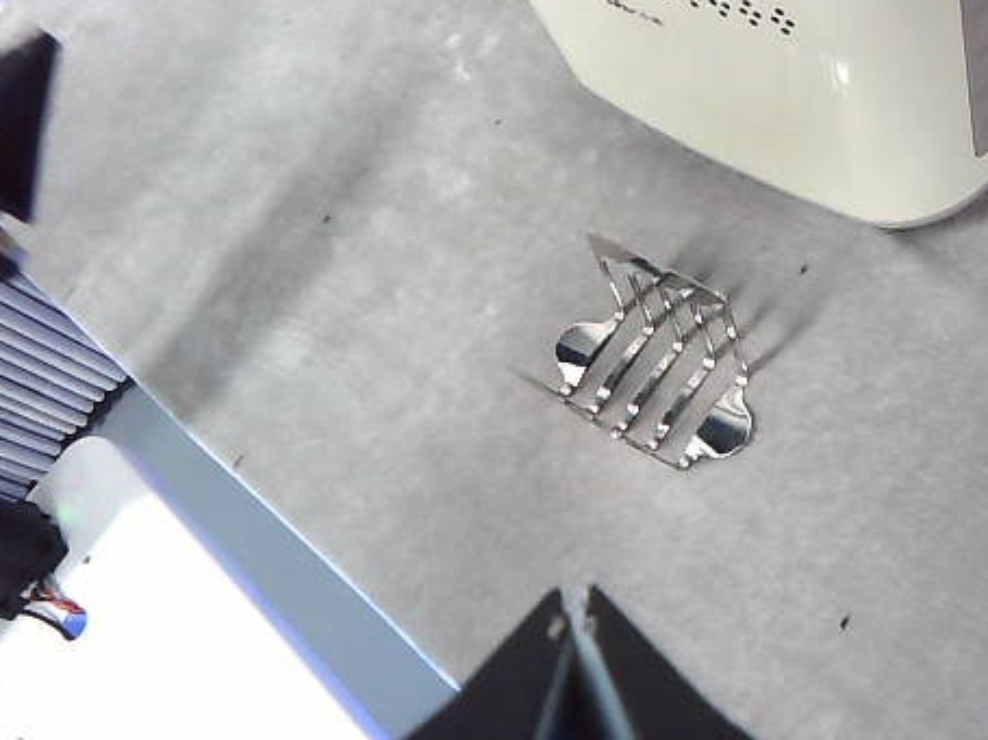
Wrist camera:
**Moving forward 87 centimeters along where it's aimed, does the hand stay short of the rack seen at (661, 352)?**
No

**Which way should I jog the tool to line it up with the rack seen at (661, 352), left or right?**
right

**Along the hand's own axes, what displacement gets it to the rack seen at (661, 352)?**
4.1 centimeters right, then 6.7 centimeters down, then 34.9 centimeters forward

